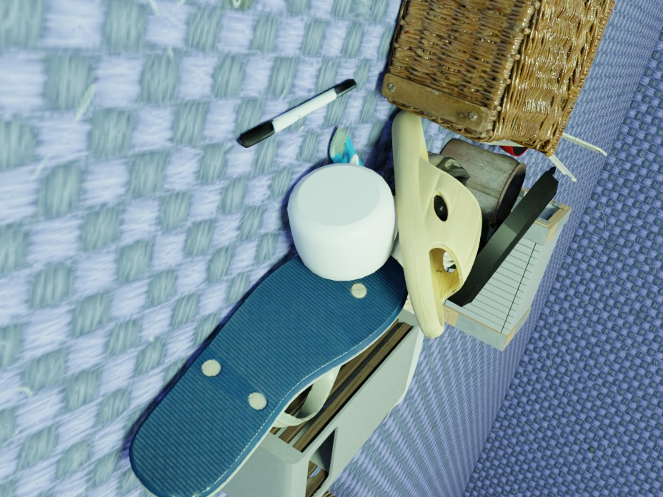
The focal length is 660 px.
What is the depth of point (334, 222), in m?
0.562
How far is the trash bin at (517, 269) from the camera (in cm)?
118.2
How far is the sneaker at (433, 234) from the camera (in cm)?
76.3
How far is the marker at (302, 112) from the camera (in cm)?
53.6
